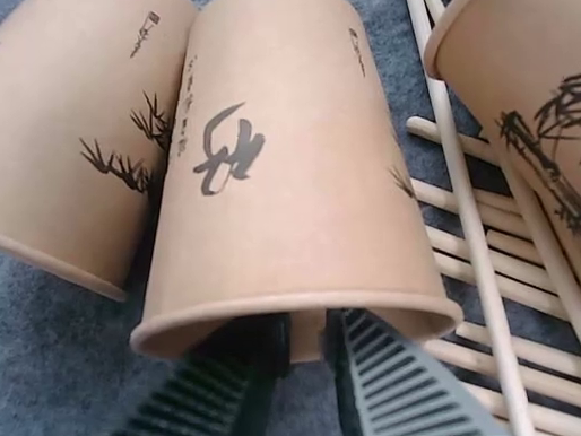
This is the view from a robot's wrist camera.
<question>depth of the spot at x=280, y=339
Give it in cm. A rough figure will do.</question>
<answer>11 cm</answer>
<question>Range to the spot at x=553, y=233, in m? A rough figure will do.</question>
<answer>0.14 m</answer>
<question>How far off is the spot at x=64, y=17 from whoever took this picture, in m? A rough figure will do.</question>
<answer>0.13 m</answer>
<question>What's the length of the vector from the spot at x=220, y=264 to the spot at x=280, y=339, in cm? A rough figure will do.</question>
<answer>3 cm</answer>
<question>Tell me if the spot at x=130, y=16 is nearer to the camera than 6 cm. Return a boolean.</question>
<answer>False</answer>
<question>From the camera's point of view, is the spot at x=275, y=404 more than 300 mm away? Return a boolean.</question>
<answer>False</answer>
